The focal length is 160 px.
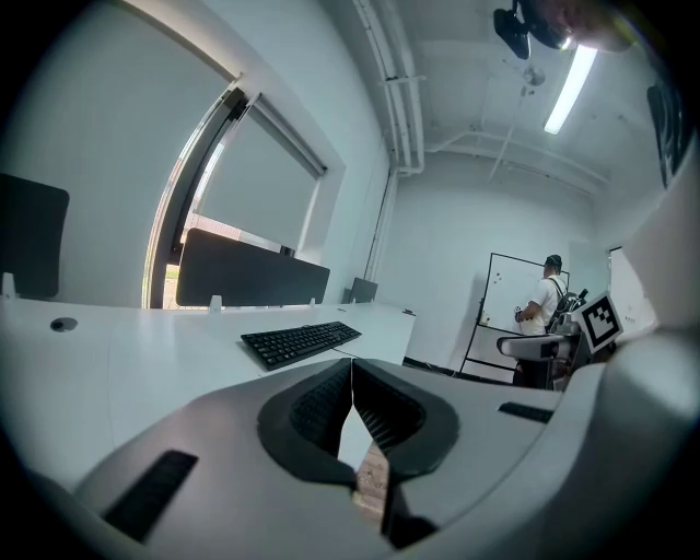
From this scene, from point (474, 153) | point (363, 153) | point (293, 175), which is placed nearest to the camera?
point (293, 175)

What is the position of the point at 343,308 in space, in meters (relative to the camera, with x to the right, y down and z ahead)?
(-0.035, 0.215, 1.161)

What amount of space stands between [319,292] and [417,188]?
2.236 metres

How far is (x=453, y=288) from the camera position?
1988 mm

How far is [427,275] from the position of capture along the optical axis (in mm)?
2110

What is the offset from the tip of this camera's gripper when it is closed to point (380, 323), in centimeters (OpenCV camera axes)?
(18.5, 22.0, 87.6)

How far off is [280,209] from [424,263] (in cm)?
190.8

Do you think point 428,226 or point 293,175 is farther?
point 428,226

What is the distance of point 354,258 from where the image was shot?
1611 millimetres

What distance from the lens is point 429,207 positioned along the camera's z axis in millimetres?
2132

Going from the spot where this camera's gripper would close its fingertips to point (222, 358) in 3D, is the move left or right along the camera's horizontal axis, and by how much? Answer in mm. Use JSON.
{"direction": "left", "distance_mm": 264}

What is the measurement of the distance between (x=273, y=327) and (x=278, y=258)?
0.292 m

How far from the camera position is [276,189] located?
83.4 cm

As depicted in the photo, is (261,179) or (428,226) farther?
(428,226)

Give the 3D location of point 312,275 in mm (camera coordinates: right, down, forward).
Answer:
(-200, -22, 887)

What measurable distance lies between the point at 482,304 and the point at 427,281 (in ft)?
2.495

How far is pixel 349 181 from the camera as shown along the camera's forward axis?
1.154 metres

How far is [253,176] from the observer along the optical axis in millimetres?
683

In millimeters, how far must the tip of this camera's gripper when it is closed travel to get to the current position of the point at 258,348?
309

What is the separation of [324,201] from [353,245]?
1.752 ft

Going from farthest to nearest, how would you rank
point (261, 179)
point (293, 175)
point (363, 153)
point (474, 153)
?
point (474, 153), point (363, 153), point (293, 175), point (261, 179)

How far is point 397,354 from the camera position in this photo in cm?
54.4

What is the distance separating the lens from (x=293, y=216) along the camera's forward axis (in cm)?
101.1

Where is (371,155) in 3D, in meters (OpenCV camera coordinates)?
(0.225, -1.235, 1.414)

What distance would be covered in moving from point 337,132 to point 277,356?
125.7 centimetres

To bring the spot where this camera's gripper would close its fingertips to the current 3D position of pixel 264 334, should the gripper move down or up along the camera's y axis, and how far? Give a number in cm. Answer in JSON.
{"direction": "down", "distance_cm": 8.8}

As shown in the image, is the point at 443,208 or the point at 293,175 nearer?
the point at 293,175
